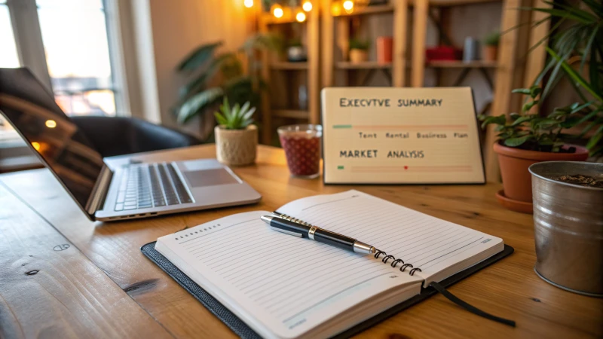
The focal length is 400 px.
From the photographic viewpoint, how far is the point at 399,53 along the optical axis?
2605 mm

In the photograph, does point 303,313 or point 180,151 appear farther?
point 180,151

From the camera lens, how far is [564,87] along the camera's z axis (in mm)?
2398

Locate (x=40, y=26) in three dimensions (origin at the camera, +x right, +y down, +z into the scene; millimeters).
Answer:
(-1657, -906, 2551)

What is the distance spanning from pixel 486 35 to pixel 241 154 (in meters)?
2.16

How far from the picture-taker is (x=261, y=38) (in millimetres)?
3002

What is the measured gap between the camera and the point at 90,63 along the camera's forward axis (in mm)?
2852

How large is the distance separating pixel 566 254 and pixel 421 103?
22.2 inches

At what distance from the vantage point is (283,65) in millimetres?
3309

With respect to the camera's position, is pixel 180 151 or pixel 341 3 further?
pixel 341 3

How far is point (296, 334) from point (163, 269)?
24cm

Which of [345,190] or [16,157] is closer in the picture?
[345,190]

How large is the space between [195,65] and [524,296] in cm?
284

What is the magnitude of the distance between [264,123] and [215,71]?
0.63m

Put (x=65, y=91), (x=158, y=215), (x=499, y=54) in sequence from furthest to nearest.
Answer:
(x=65, y=91)
(x=499, y=54)
(x=158, y=215)

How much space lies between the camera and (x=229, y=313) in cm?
43

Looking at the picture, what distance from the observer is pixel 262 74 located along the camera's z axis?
11.4 ft

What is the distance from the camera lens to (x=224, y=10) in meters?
3.27

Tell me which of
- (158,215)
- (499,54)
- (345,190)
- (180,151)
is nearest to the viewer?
(158,215)

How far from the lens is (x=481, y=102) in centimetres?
276

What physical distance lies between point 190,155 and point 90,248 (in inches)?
27.7

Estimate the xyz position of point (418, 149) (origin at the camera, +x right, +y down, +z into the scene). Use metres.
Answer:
(0.27, -0.05, 0.93)

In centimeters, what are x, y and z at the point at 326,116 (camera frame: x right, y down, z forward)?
(6, -13, 96)
